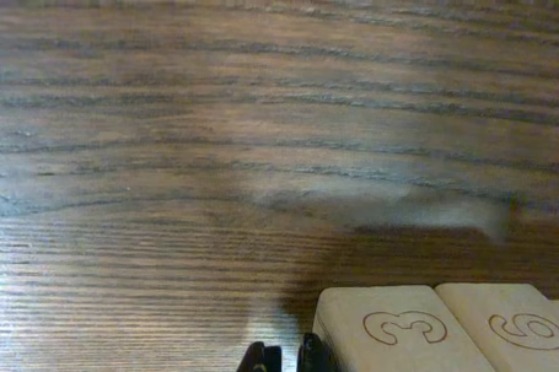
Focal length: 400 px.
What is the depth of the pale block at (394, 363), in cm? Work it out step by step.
Physical size ≈ 3.1 cm
Edge pixels: (336, 363), (488, 363)
Size in pixels = 488 − 336 = 152 px
Distance from the camera = focal length × physical size ÷ size in pixels = 400 × 3.1 ÷ 152 = 8.2 cm
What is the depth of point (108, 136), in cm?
7.3
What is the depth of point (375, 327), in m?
0.087
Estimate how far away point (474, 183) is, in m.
0.090
